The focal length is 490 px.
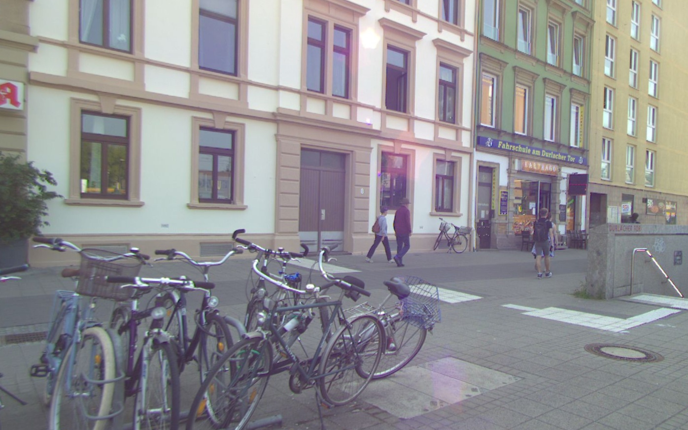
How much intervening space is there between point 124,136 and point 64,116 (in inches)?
48.3

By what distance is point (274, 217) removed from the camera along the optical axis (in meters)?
14.1

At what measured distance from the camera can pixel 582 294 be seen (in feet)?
27.9

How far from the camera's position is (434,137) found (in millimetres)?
17686

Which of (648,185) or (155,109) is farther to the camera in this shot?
(648,185)

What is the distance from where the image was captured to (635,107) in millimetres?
27580

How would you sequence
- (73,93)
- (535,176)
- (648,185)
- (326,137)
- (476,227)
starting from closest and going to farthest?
1. (73,93)
2. (326,137)
3. (476,227)
4. (535,176)
5. (648,185)

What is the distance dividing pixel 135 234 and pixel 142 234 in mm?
159

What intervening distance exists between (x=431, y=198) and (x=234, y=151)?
294 inches

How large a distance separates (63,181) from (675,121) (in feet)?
113

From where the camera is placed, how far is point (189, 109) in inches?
499

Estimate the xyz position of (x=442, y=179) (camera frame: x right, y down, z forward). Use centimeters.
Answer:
(381, -132, 1860)

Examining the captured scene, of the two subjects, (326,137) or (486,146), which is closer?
(326,137)

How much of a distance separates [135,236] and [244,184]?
118 inches

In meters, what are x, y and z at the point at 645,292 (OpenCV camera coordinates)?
(5.57, 1.38, 8.54)

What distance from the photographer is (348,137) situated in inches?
603

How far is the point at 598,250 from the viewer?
8467 mm

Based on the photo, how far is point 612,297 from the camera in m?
8.07

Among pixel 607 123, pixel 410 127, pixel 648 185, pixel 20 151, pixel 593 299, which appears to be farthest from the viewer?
pixel 648 185

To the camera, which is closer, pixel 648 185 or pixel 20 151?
pixel 20 151

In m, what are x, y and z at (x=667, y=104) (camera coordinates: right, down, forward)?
(20.66, -6.81, 29.68)

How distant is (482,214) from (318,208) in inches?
311

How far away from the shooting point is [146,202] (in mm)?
12146
